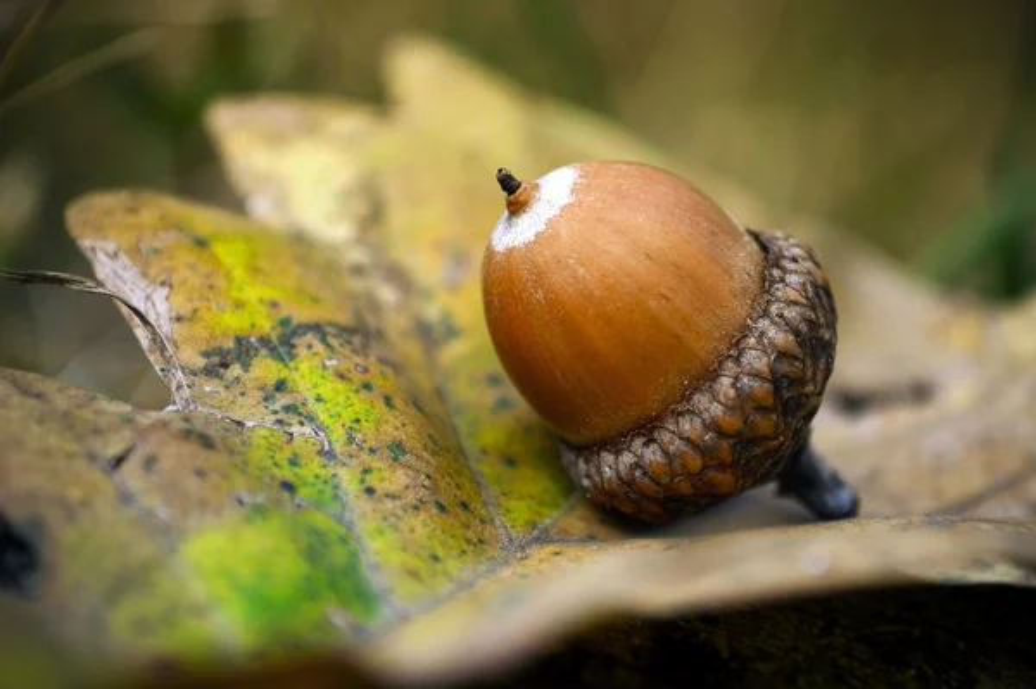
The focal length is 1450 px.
Prompt: Need the acorn nut at <662, 339>'s length.
Response: 31 mm

Prompt: The acorn nut at <662, 339> — how wide is it in reality?
Response: 19 mm

